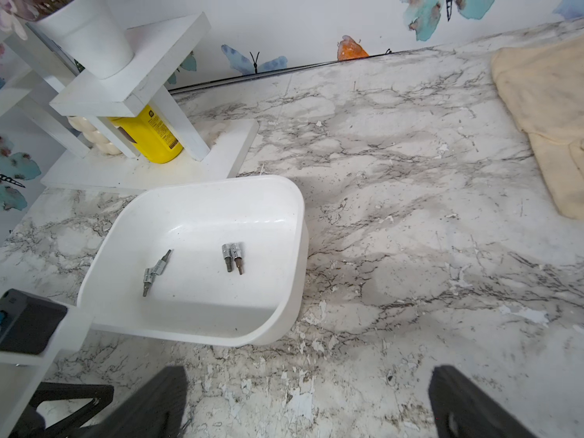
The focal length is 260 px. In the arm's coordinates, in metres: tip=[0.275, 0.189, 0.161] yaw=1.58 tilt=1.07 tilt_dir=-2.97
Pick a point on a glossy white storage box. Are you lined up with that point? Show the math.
Glossy white storage box: pixel (209, 306)
Going straight down, the gripper lands at: (354, 405)
Error right in the image ≈ -0.154 m
Error up in the image ≈ 0.090 m
Image right, in the arm's axes = (cos(yaw), sin(yaw)) = (cos(1.58), sin(1.58)) = (-0.009, 1.000)
Image up, in the arm's axes = (-sin(yaw), cos(yaw)) = (-1.000, -0.009)
Move = error right * image right + error up * image up = -0.154 * (-0.009, 1.000) + 0.090 * (-1.000, -0.009) = (-0.089, -0.155) m
Target = tip + move = (0.275, 0.189) + (-0.089, -0.155) = (0.186, 0.034) m
Distance to move = sqrt((-0.089)^2 + (-0.155)^2) = 0.179 m
Lined up (within 0.02 m)? 0.179 >= 0.02, so no
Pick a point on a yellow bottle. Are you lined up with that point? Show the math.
Yellow bottle: pixel (146, 131)
Going straight down, the gripper lands at: (354, 405)
Error right in the image ≈ -0.256 m
Error up in the image ≈ 0.312 m
Image right, in the arm's axes = (cos(yaw), sin(yaw)) = (cos(1.58), sin(1.58)) = (-0.009, 1.000)
Image up, in the arm's axes = (-sin(yaw), cos(yaw)) = (-1.000, -0.009)
Move = error right * image right + error up * image up = -0.256 * (-0.009, 1.000) + 0.312 * (-1.000, -0.009) = (-0.310, -0.259) m
Target = tip + move = (0.275, 0.189) + (-0.310, -0.259) = (-0.035, -0.070) m
Distance to move = sqrt((-0.310)^2 + (-0.259)^2) = 0.404 m
Lined up (within 0.02 m)? 0.404 >= 0.02, so no
